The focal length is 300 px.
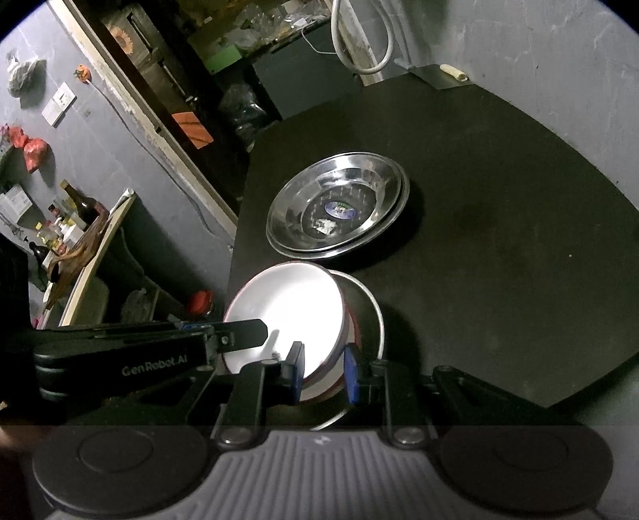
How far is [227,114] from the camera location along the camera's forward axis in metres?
1.590

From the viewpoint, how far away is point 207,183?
104.3cm

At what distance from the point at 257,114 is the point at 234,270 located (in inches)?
63.11

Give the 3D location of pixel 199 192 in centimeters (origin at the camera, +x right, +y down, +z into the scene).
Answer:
(-46.7, -32.4, 101.9)

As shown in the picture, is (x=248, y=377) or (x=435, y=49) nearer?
(x=248, y=377)

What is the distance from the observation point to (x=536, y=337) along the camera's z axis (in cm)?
17.1

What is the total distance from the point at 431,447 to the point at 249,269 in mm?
326

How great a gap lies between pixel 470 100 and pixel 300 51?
3.021 ft

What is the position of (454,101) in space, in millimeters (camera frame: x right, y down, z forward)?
(225, -302, 404)

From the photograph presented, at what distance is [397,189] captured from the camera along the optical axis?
0.921 feet

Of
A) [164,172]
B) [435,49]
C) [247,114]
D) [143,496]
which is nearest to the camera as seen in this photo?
[143,496]

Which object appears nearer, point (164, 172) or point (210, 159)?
point (164, 172)

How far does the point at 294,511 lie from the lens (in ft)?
0.115

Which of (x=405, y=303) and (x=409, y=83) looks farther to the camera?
(x=409, y=83)

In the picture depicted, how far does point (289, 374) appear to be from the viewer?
0.101 metres

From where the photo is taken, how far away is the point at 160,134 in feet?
2.731

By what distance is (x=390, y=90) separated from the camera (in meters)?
0.523

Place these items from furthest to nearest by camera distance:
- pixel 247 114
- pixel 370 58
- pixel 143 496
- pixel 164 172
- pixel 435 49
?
pixel 247 114
pixel 164 172
pixel 370 58
pixel 435 49
pixel 143 496

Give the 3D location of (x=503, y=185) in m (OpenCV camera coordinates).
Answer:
(0.193, -0.100, 0.263)

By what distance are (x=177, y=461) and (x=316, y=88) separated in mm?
1361

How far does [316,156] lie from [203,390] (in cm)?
44.6

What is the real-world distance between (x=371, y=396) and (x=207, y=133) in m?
1.815

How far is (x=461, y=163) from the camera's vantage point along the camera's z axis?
1.010ft
